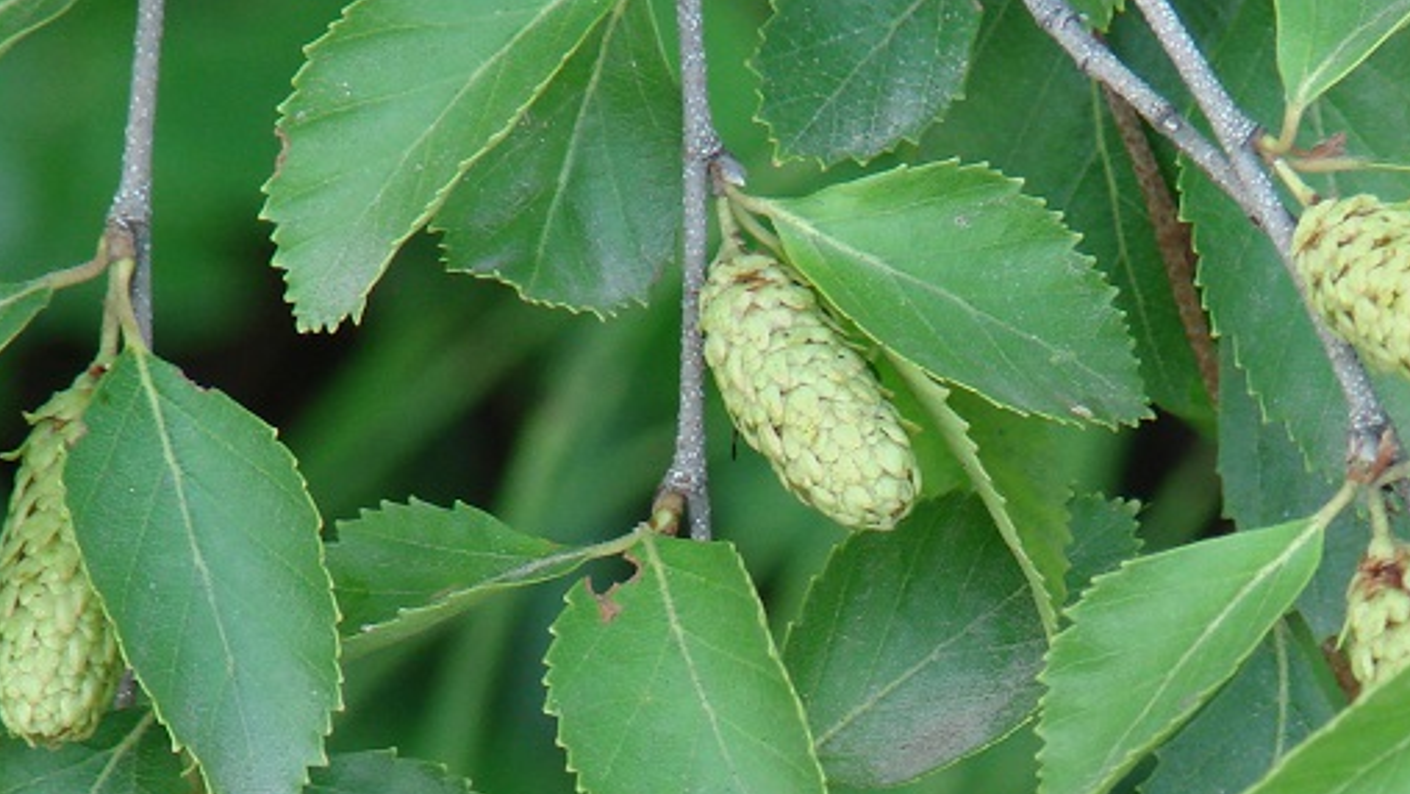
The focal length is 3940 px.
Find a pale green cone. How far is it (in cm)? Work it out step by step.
Pixel: (48, 598)
Edge pixels: (45, 406), (51, 745)
Apparent size = sqrt((51 - 45)^2 + (745 - 406)^2) = 339 px
True size ≈ 2.3 cm
Distance from the camera = focal length * true size / apparent size = 3940 * 2.3 / 339 = 26.7 cm
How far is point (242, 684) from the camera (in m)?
0.26
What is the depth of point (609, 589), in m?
0.27
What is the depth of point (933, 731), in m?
0.28
